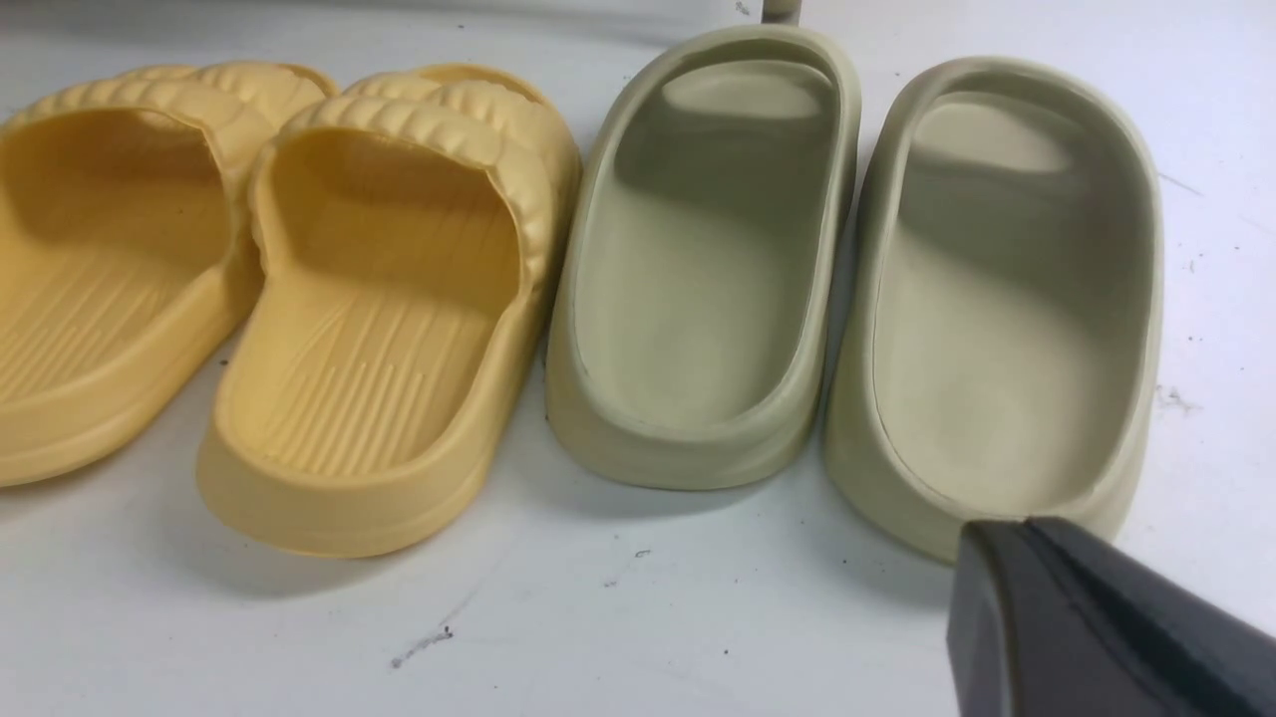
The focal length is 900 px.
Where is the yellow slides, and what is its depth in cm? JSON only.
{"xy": [388, 318], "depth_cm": 30.7}
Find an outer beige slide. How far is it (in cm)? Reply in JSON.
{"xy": [1006, 299], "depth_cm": 30.4}
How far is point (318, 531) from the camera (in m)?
0.249
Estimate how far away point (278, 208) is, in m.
0.316
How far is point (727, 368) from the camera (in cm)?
28.7
